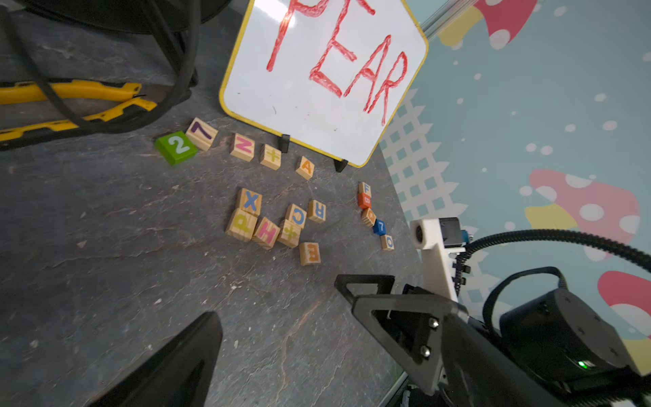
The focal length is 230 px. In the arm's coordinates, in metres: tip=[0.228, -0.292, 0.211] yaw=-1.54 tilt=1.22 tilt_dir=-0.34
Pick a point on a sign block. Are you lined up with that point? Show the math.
Sign block: at (297, 215)
Spot straight below the gripper: (180, 346)
Offset right in the picture: about 0.106 m
Offset up in the picture: about 0.166 m
Picture right, in the arm's axes = (cos(yaw), sin(yaw)) = (cos(-1.54), sin(-1.54)) = (0.031, -1.000)
Picture up, in the arm's axes = (-sin(yaw), cos(yaw)) = (1.000, 0.031)
Move = offset right * picture right + offset up * picture up = 0.106 * (0.031, -1.000) + 0.166 * (1.000, 0.031) = (0.169, -0.101) m
Goal = tip + move = (0.228, -0.292) + (0.169, -0.101) = (0.397, -0.393) m
Distance to move = sqrt(0.169^2 + (-0.101)^2) = 0.197 m
Lined up (within 0.02 m)? 0.197 >= 0.02, so no
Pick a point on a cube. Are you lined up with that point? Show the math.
Cube: at (202, 134)
Spot straight below the gripper: (180, 346)
Offset right in the picture: about -0.051 m (as if seen from straight overhead; perspective puts the point's pixel right of the landing spot)
Offset up in the picture: about 0.214 m
Picture right, in the arm's axes = (cos(yaw), sin(yaw)) = (cos(-1.54), sin(-1.54)) = (0.031, -1.000)
Picture up, in the arm's axes = (-sin(yaw), cos(yaw)) = (1.000, 0.031)
Move = offset right * picture right + offset up * picture up = -0.051 * (0.031, -1.000) + 0.214 * (1.000, 0.031) = (0.212, 0.058) m
Goal = tip + move = (0.228, -0.292) + (0.212, 0.058) = (0.440, -0.234) m
Distance to move = sqrt(0.212^2 + 0.058^2) = 0.220 m
Lined up (within 0.02 m)? 0.220 >= 0.02, so no
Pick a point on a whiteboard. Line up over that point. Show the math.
Whiteboard: at (285, 94)
Spot straight below the gripper: (180, 346)
Offset right in the picture: about 0.022 m
Offset up in the picture: about 0.306 m
Picture right, in the arm's axes = (cos(yaw), sin(yaw)) = (cos(-1.54), sin(-1.54)) = (0.031, -1.000)
Picture up, in the arm's axes = (-sin(yaw), cos(yaw)) = (1.000, 0.031)
Move = offset right * picture right + offset up * picture up = 0.022 * (0.031, -1.000) + 0.306 * (1.000, 0.031) = (0.307, -0.013) m
Goal = tip + move = (0.228, -0.292) + (0.307, -0.013) = (0.535, -0.305) m
Distance to move = sqrt(0.307^2 + (-0.013)^2) = 0.307 m
Lined up before moving (within 0.02 m)? 0.307 >= 0.02, so no
